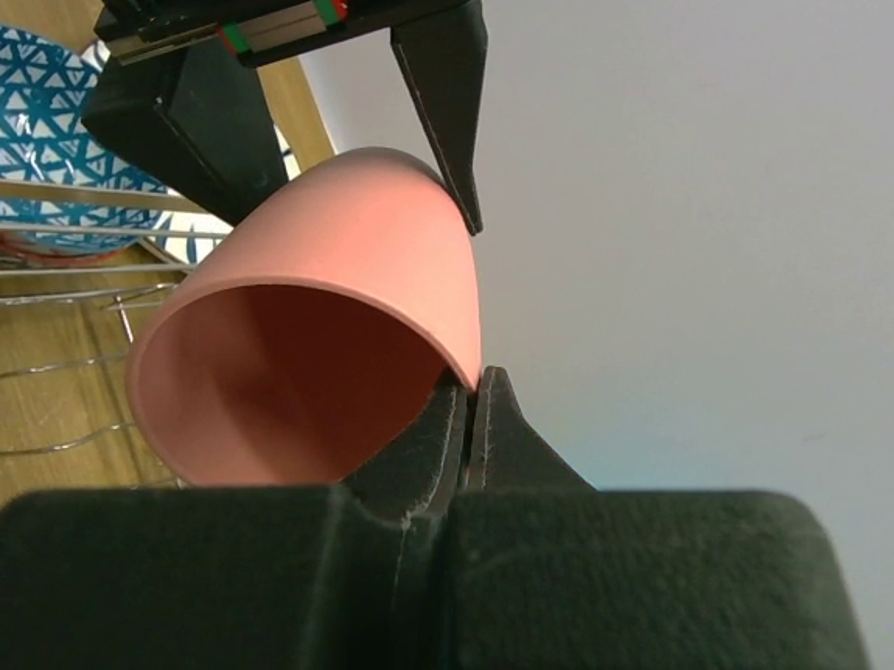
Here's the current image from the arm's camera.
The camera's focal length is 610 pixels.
**Question:** The pink cup is where the blue patterned bowl @ (47, 148) has to end up. Which way does it move, left or right?
**Answer:** right

**Question:** does moving the pink cup to the blue patterned bowl @ (47, 148) mean bringing it closer to the camera or farther from the camera?
**Answer:** farther

**Question:** Relative to the photo, should the blue patterned bowl @ (47, 148) be pushed down or up so it arrives at the pink cup?
**Answer:** down

